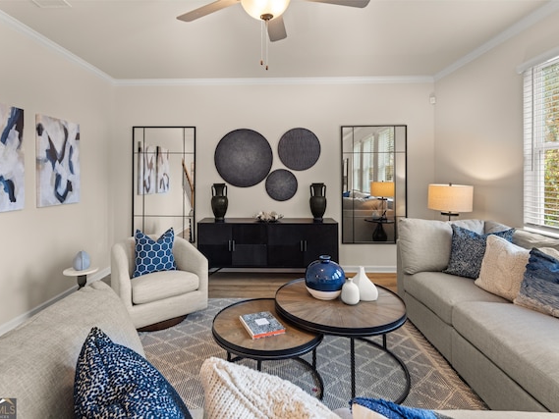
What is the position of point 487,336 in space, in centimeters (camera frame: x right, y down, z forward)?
(115, 70, 181)

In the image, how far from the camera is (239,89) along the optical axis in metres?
4.45

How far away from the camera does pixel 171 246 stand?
3081 millimetres

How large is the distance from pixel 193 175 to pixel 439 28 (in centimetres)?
329

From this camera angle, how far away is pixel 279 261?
4.11 m

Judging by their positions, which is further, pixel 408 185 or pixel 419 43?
pixel 408 185

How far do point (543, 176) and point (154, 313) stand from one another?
3.55 meters

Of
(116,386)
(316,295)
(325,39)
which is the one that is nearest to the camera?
(116,386)

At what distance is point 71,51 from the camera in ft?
11.1

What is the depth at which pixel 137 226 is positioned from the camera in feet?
14.8

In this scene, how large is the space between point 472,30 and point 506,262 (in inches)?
89.6

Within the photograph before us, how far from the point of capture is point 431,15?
9.22 ft

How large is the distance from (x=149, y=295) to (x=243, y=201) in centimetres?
211

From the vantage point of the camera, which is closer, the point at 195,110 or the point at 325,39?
the point at 325,39

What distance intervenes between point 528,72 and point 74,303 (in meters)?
3.80

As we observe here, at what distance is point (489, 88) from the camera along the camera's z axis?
344cm

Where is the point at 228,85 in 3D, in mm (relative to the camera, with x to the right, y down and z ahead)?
(-713, -1721, 4426)

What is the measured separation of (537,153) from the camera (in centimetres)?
291

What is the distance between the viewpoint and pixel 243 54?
356 cm

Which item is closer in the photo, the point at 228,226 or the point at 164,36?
the point at 164,36

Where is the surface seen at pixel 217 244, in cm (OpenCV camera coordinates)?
(-80, 45, 408)

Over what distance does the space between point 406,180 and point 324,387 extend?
3.26 metres

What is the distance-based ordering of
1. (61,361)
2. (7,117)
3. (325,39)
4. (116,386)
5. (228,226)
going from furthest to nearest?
1. (228,226)
2. (325,39)
3. (7,117)
4. (61,361)
5. (116,386)
